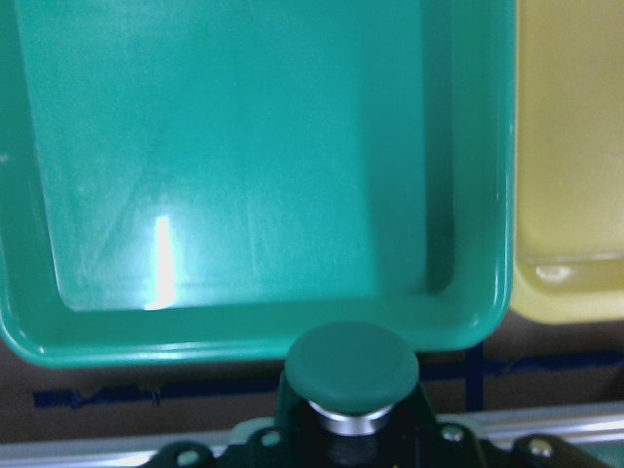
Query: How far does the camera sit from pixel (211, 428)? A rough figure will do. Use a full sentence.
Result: The z-distance from the camera to pixel (211, 428) is 10 in.
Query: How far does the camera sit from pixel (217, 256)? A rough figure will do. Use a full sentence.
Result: The z-distance from the camera to pixel (217, 256) is 9 in.
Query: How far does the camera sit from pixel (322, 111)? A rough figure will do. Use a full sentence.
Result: The z-distance from the camera to pixel (322, 111) is 9 in.
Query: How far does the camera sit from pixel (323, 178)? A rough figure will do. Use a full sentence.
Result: The z-distance from the camera to pixel (323, 178) is 9 in.
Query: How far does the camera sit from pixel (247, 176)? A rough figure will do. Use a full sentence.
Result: The z-distance from the camera to pixel (247, 176) is 9 in.
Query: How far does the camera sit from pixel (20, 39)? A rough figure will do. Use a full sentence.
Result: The z-distance from the camera to pixel (20, 39) is 9 in.
